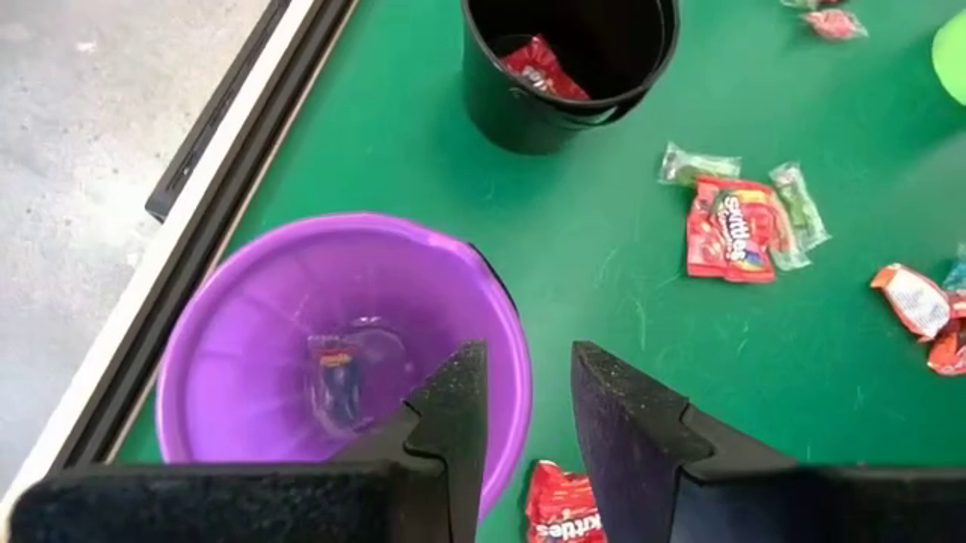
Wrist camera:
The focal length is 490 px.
To keep a tool well away from the purple cup located at [367, 278], on which side of the red candy packet located at [562, 506] should it wait, right or left in the image?
Right.
From the camera's view, to sweep the purple cup located at [367, 278] away from the gripper, do you sweep to the right?
No.
